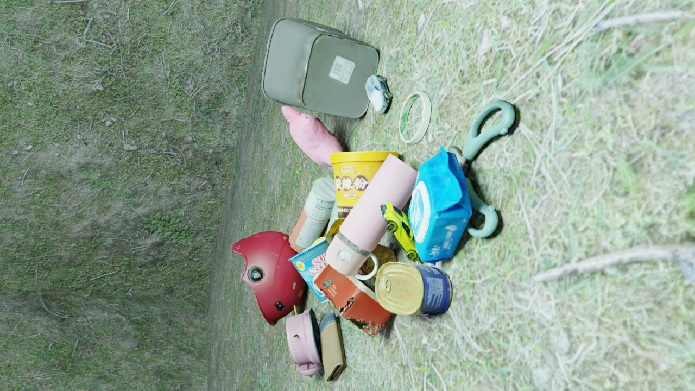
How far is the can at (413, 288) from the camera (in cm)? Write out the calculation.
Edges: (374, 289), (452, 289)
Real size parallel to the image plane ≈ 11.3 cm
Apparent size = 452 - 374 = 78 px
Focal length ≈ 500 px
Distance = focal length * real size / apparent size = 500 * 11.3 / 78 = 72.4 cm
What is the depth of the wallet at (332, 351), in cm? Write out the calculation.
Edges: (328, 313), (336, 378)
Real size parallel to the image plane ≈ 13.6 cm
Apparent size = sqrt((336 - 328)^2 + (378 - 313)^2) = 65 px
Distance = focal length * real size / apparent size = 500 * 13.6 / 65 = 104.6 cm
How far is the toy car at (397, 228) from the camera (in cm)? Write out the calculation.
Edges: (391, 204), (408, 259)
Real size parallel to the image plane ≈ 8.6 cm
Apparent size = sqrt((408 - 391)^2 + (259 - 204)^2) = 58 px
Distance = focal length * real size / apparent size = 500 * 8.6 / 58 = 74.1 cm
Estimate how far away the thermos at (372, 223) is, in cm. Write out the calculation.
Edges: (407, 164), (335, 270)
Real size parallel to the image plane ≈ 20.1 cm
Apparent size = sqrt((407 - 335)^2 + (270 - 164)^2) = 128 px
Distance = focal length * real size / apparent size = 500 * 20.1 / 128 = 78.5 cm
